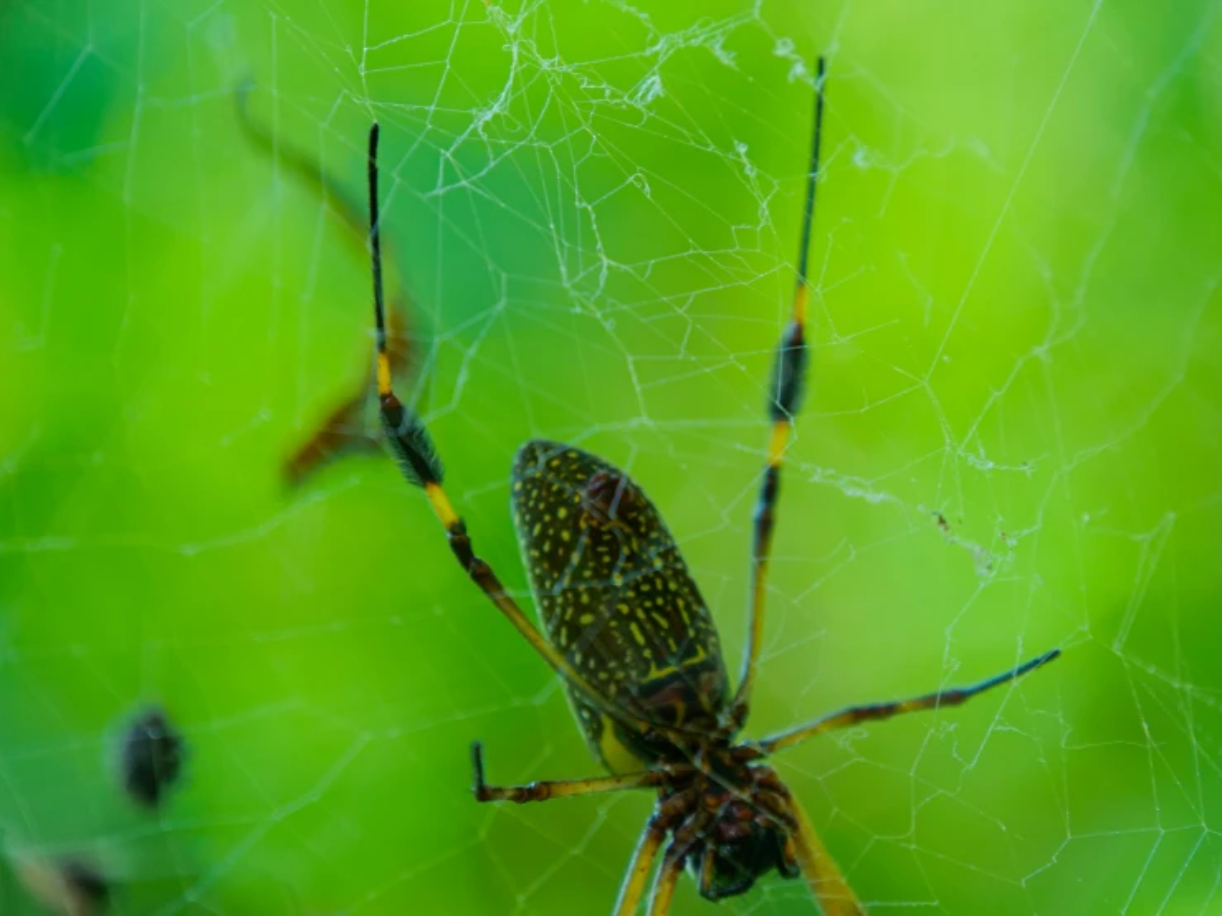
the spider grip opening (millimetres): 46
camera-to-spider distance (millimetres): 118
